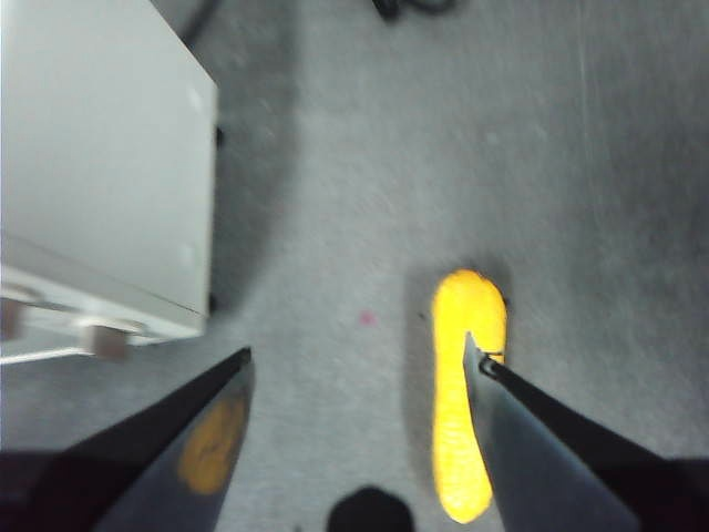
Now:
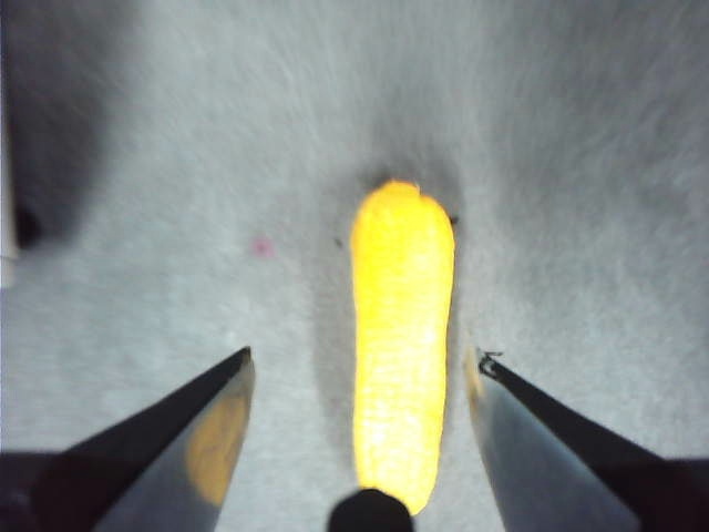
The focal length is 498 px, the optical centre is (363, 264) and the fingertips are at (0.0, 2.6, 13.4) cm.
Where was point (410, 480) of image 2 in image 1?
[471, 490]
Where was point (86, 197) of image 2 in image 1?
[250, 284]
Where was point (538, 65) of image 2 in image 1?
[561, 201]
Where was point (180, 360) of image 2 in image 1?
[302, 398]
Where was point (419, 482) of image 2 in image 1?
[477, 493]
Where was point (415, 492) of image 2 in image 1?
[474, 501]
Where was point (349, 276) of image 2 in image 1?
[429, 337]
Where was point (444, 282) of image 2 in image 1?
[497, 333]
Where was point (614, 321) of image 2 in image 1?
[628, 376]
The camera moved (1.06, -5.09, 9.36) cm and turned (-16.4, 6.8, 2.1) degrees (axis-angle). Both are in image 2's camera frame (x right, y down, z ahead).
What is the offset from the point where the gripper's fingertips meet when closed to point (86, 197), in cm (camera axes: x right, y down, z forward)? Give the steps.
In image 1: (250, 284)
Lens distortion: small
With the camera's turn undone = (250, 284) rotated by (16.4, -6.8, -2.1) degrees = (179, 143)
Shift in x = 179 - 86 = 93 px
Pixels from centre = 179 - 363 = -184 px
Depth = (focal length * move right - pixels from centre * move ahead) / shift = (498 * 1.06 - (-184) * 9.36) / 93 = (527.88 - (-1722.24)) / 93 = 2250.12 / 93 = 24.2 cm
Right of the camera ~ -13.3 cm
Down from the camera ~ -3.2 cm
From the fingertips = (right, down, depth) - fingertips = (-13.3, -3.2, 24.2) - (0.0, 2.6, 13.4) = (-13.3, -5.8, 10.8) cm
Would the fingertips close on that exact spot? no
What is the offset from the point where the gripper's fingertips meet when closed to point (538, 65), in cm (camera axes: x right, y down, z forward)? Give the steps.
In image 1: (561, 201)
Lens distortion: small
With the camera's turn undone = (561, 201) rotated by (16.4, -6.8, -2.1) degrees = (503, 45)
Shift in x = 503 - 538 = -35 px
Pixels from centre = 503 - 363 = 140 px
Depth = (focal length * move right - pixels from centre * move ahead) / shift = (498 * 1.06 - 140 * 9.36) / (-35) = (527.88 - 1310.4) / (-35) = -782.52 / (-35) = 22.4 cm
Right of the camera = (x - centre x) * depth / focal length = (538 - 363) * 22.4 / 498 = 7.9 cm
Down from the camera = (y - centre y) * depth / focal length = (65 - 264) * 22.4 / 498 = -9.0 cm
From the fingertips = (right, down, depth) - fingertips = (7.9, -9.0, 22.4) - (0.0, 2.6, 13.4) = (7.9, -11.6, 9.0) cm
Would the fingertips close on that exact spot? no
